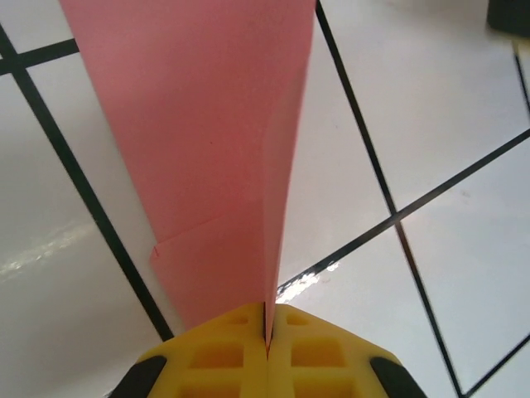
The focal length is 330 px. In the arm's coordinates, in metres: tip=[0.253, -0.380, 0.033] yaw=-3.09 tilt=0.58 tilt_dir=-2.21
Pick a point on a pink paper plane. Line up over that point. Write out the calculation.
Pink paper plane: pixel (207, 124)
Spot straight below the gripper: (243, 297)
Error right in the picture: about -0.012 m
Error up in the picture: about 0.059 m
Picture right, in the arm's axes = (cos(yaw), sin(yaw)) = (cos(-3.09), sin(-3.09)) = (-0.999, -0.052)
Picture up, in the arm's axes = (-sin(yaw), cos(yaw)) = (0.052, -0.999)
Move = error right * picture right + error up * picture up = -0.012 * (-0.999, -0.052) + 0.059 * (0.052, -0.999) = (0.015, -0.058) m
Target = tip + move = (0.253, -0.380) + (0.015, -0.058) = (0.268, -0.438) m
Length of the move = sqrt(0.015^2 + (-0.058)^2) = 0.060 m
Lined up to begin with (within 0.02 m)? 0.060 >= 0.02, so no
